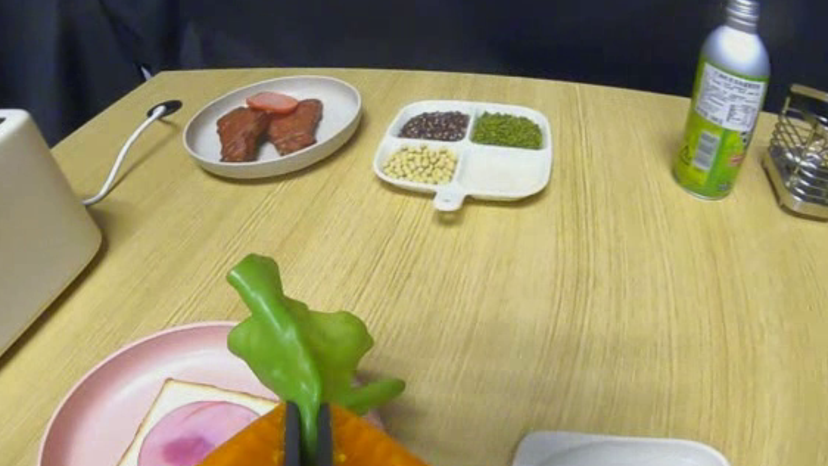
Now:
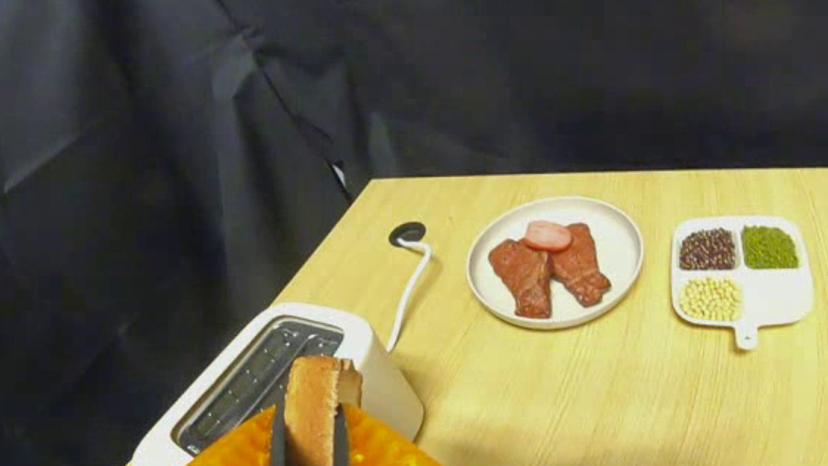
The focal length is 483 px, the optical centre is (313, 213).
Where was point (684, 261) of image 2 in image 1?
[403, 132]
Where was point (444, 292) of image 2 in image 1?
[169, 151]
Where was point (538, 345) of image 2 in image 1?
[230, 195]
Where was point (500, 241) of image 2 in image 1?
[233, 108]
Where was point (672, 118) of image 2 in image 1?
[450, 27]
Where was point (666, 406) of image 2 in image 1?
[342, 257]
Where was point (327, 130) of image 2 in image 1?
[140, 32]
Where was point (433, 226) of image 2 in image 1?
[190, 103]
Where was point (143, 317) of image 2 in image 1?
out of view
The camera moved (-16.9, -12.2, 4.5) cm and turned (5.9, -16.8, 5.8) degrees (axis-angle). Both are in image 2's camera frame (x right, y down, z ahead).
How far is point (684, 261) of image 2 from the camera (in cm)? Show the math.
Same point in image 1: (403, 132)
Lens distortion: too large to triangulate
Estimated depth ≈ 39.3 cm
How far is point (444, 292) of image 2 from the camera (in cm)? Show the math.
Same point in image 1: (169, 151)
Lens distortion: too large to triangulate
Estimated depth ≈ 55.8 cm
